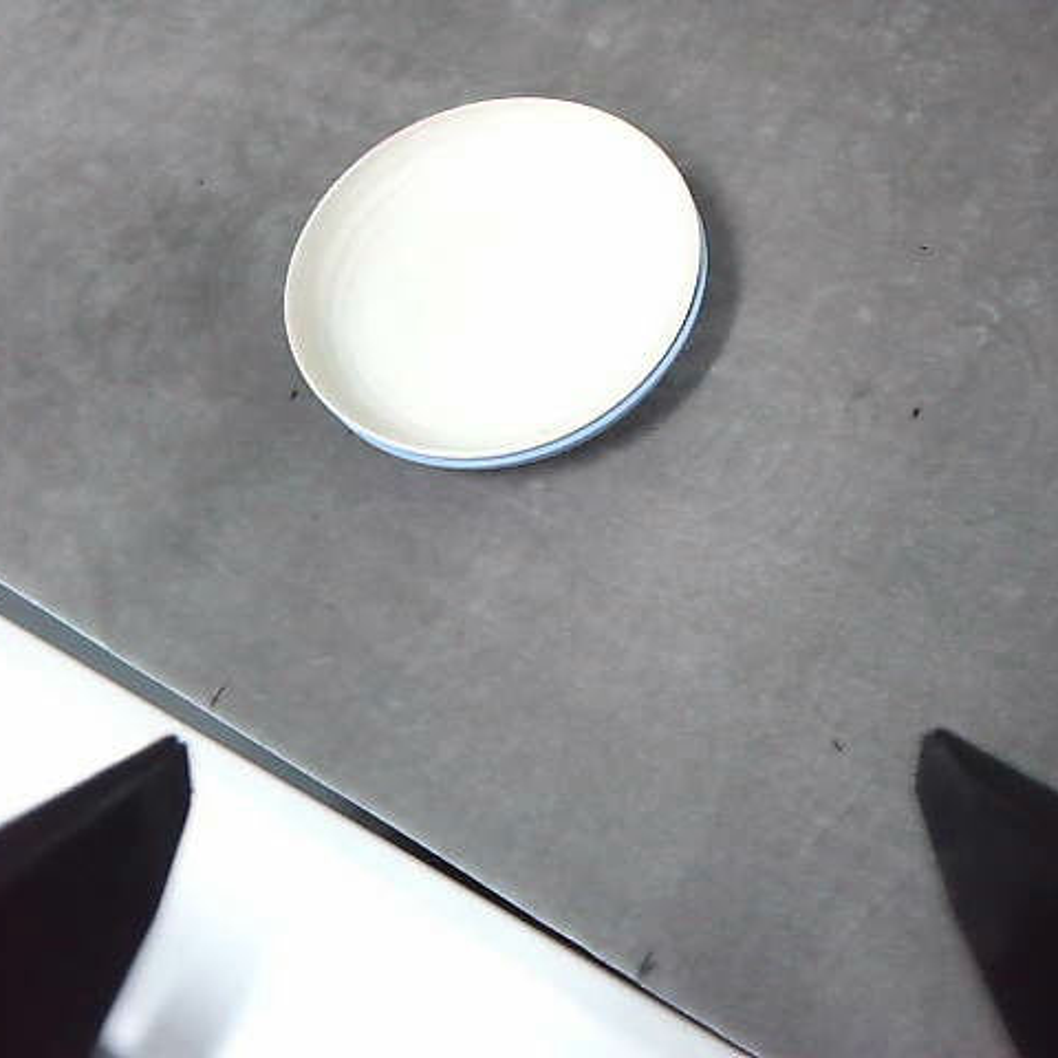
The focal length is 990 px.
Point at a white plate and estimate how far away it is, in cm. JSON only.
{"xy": [492, 274], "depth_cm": 50.0}
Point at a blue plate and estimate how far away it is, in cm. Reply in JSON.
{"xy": [655, 378], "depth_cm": 44.3}
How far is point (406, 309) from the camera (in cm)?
50.2
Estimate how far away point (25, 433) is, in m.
0.543
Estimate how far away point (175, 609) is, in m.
0.472
